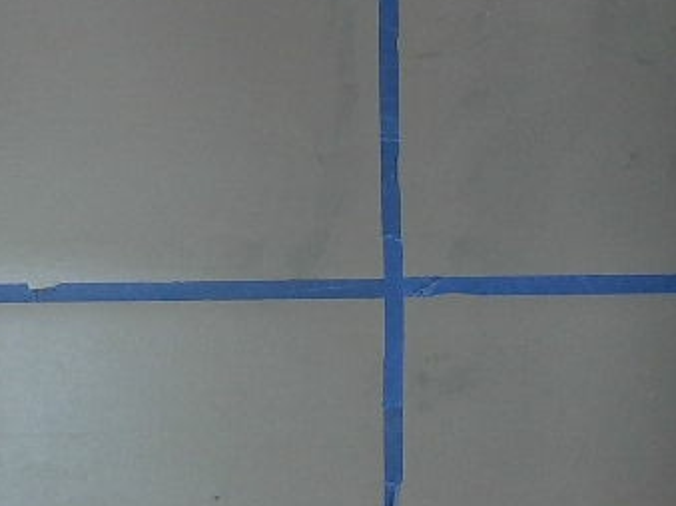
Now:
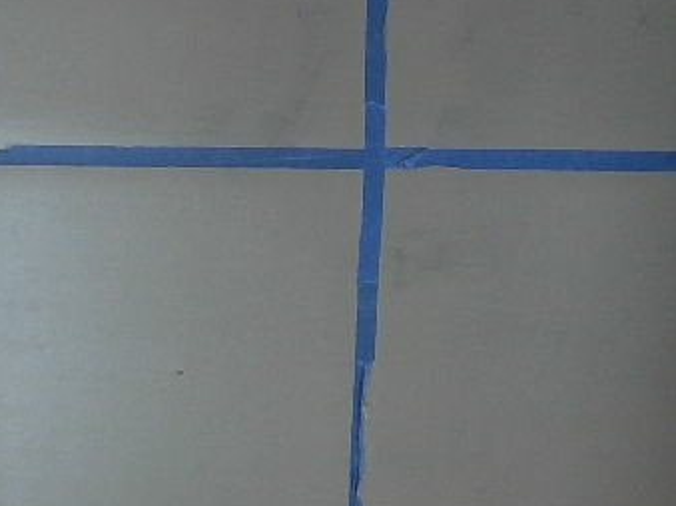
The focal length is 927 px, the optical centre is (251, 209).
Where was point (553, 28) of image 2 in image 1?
[552, 165]
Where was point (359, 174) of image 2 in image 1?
[380, 302]
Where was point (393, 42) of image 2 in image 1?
[406, 181]
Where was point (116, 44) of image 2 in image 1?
[154, 190]
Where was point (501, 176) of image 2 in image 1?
[513, 301]
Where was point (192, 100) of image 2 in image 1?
[223, 238]
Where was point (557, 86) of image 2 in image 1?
[559, 217]
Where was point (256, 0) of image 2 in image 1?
[280, 147]
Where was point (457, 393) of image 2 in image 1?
out of view
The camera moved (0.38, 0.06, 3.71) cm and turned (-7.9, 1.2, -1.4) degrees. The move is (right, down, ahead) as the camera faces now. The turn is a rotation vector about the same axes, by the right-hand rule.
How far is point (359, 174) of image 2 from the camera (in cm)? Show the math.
Same point in image 1: (380, 302)
Lens distortion: small
Corrected for the turn = (380, 302) rotated by (7.9, -1.2, 1.4) degrees = (359, 177)
Disparity in y = 177 - 174 = 3 px, too small to triangulate
Estimated depth ≈ 45.2 cm
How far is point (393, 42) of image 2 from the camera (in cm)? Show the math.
Same point in image 1: (406, 181)
Lens distortion: small
Corrected for the turn = (406, 181) rotated by (7.9, -1.2, 1.4) degrees = (390, 56)
Disparity in y = 56 - 42 = 14 px
Pixels from centre = 56 - 209 = -153 px
Depth = (focal length * move down - pixels from centre * move ahead) / disparity = (927 * 0.06 - (-153) * 3.71) / 14 = (55.62 - (-567.63)) / 14 = 623.25 / 14 = 44.5 cm
